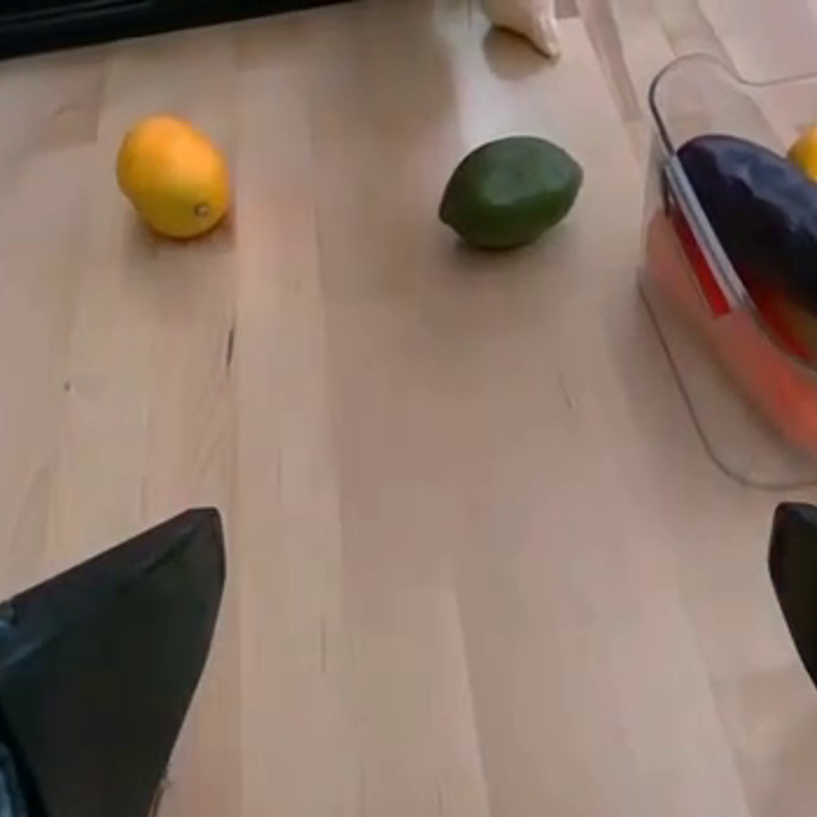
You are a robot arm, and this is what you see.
* **3D dist the dark green fruit at (517, 178) to the yellow fruit at (169, 164):** 19 centimetres
* **width of the dark green fruit at (517, 178) in scene:** 7 centimetres
* **the yellow fruit at (169, 164) depth (from camera):** 41 centimetres
* **the yellow fruit at (169, 164) measured width:** 7 centimetres
